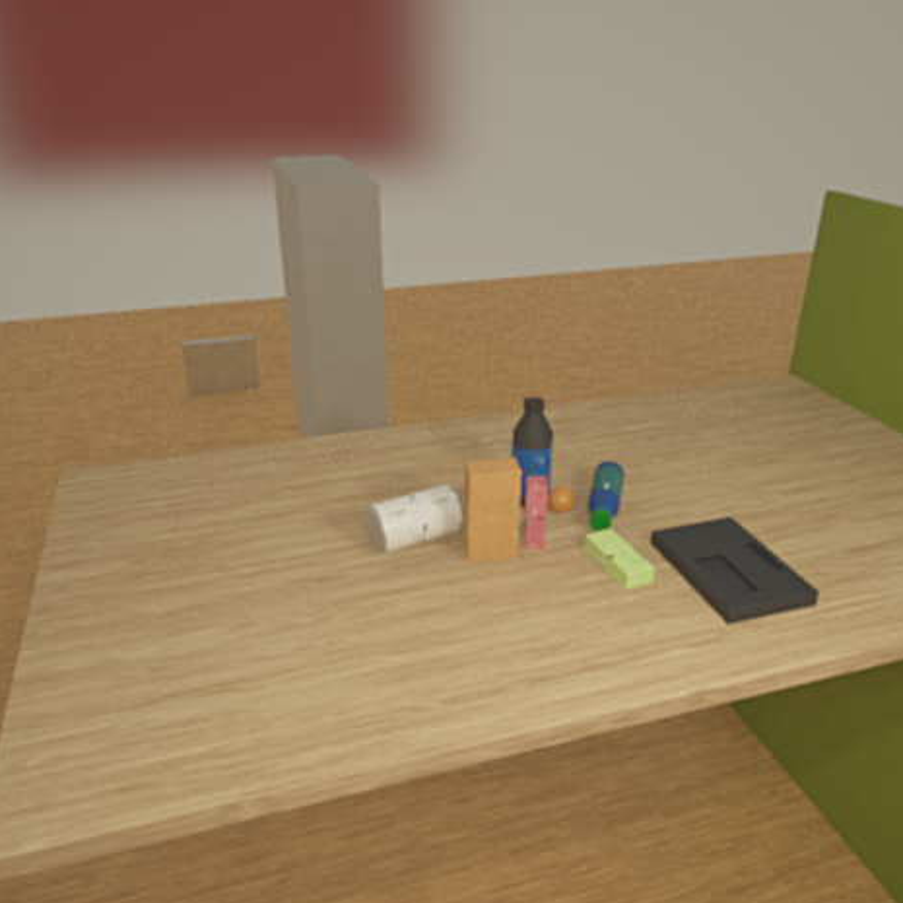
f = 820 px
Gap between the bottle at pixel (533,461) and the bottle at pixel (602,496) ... 0.059 m
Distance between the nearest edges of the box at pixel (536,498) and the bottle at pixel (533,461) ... 0.071 m
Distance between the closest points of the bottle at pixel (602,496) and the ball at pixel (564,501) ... 0.019 m
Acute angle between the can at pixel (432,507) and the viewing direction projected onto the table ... 61 degrees
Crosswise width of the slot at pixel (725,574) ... 0.040 m
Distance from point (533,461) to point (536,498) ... 0.107 m
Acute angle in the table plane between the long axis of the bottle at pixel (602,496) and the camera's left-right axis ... 76 degrees
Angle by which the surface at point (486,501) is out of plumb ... 0 degrees
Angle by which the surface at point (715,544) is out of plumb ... 90 degrees
